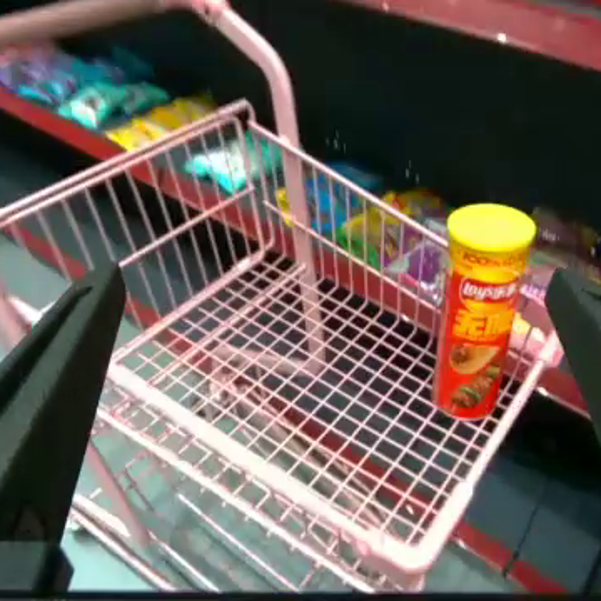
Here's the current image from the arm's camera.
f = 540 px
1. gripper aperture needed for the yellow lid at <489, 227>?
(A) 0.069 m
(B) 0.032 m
A
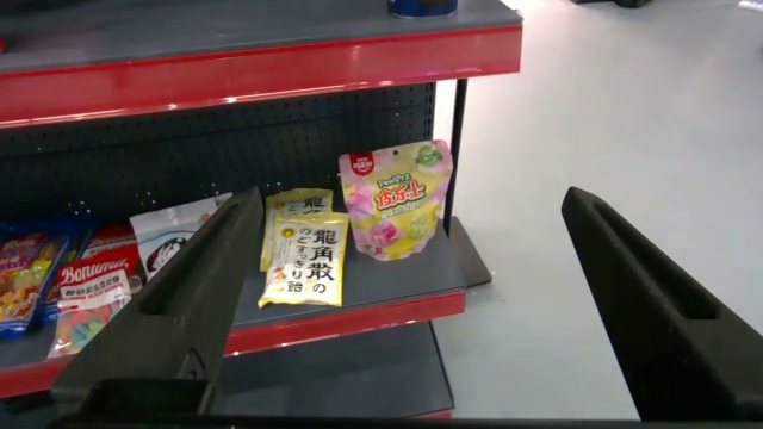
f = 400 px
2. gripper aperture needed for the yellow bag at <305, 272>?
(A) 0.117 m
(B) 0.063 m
A
